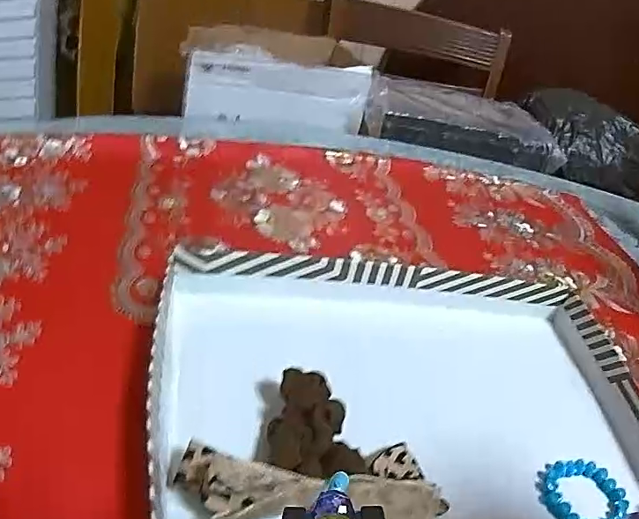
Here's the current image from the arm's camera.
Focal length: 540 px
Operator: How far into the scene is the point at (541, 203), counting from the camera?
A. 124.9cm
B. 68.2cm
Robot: B. 68.2cm
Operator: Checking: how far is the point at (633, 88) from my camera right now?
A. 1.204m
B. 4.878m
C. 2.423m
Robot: A. 1.204m
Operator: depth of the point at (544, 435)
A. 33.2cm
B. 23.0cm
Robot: A. 33.2cm
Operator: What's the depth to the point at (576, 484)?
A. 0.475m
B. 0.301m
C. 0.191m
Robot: B. 0.301m
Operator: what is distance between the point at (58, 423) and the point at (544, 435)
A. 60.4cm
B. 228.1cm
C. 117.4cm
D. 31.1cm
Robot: D. 31.1cm
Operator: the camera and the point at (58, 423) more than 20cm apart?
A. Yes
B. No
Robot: A. Yes
